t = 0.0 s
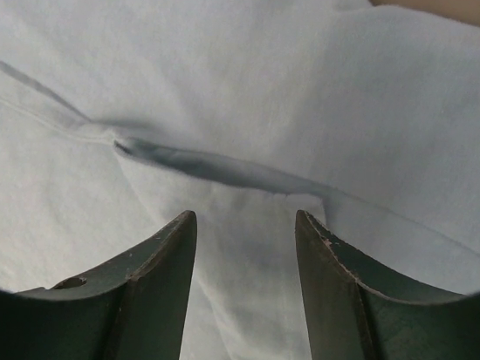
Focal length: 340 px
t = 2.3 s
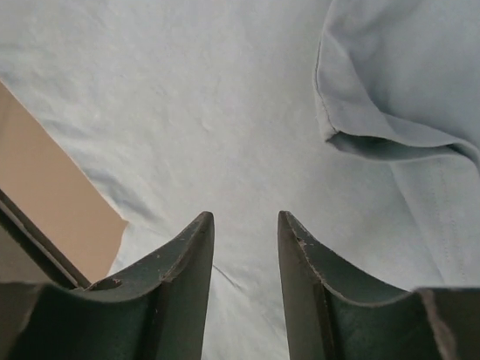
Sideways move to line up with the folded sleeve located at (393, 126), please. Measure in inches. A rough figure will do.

Right 3 inches

